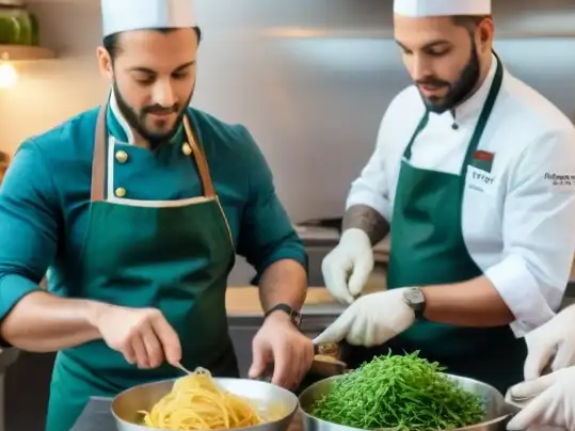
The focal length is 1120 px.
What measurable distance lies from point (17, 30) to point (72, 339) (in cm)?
266

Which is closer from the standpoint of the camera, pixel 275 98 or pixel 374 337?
pixel 374 337

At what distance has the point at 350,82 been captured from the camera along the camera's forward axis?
16.9ft

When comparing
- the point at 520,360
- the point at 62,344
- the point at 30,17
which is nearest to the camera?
the point at 62,344

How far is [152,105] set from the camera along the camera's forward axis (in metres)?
2.35

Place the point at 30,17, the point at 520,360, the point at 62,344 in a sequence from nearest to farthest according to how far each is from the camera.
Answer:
the point at 62,344 → the point at 520,360 → the point at 30,17

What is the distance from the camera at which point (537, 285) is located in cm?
263

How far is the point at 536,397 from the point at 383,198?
4.82ft

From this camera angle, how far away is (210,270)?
2495mm

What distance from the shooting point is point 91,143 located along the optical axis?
2.47 meters

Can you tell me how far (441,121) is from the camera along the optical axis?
3.00 metres

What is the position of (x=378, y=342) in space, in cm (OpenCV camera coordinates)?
(20, 28, 250)

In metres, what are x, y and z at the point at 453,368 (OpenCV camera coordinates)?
(0.41, 0.38, 2.79)

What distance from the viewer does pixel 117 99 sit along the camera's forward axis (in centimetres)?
244

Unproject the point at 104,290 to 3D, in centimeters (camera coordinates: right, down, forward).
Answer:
(-39, 16, 244)

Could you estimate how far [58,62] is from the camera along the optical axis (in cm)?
519

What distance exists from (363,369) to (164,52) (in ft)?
2.64

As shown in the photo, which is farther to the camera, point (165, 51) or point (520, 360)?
point (520, 360)

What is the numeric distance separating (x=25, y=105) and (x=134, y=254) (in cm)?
299

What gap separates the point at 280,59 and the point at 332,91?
11.1 inches

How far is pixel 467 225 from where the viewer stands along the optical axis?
2815 mm

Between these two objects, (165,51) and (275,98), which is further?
(275,98)

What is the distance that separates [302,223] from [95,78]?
1.17 m
